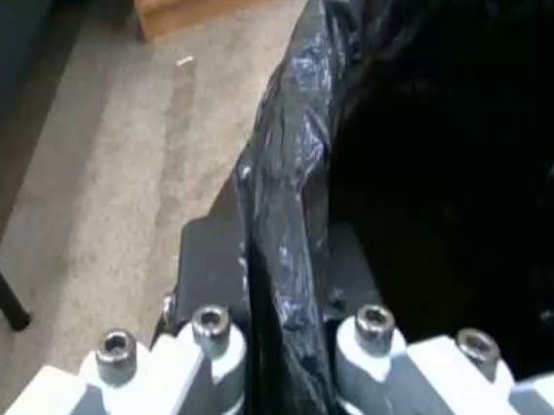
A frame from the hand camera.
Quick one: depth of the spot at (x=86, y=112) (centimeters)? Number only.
100.6
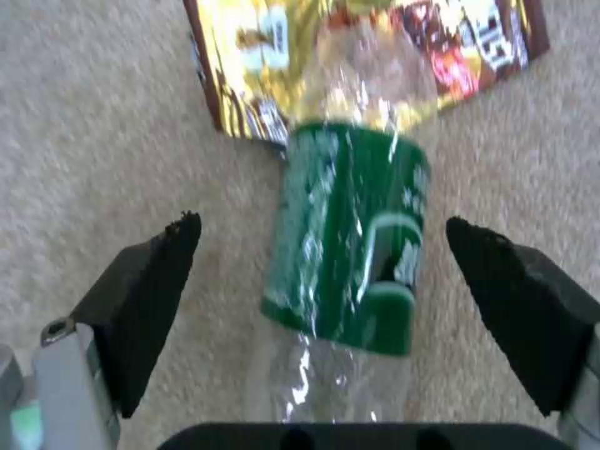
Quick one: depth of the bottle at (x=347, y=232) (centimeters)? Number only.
9.7
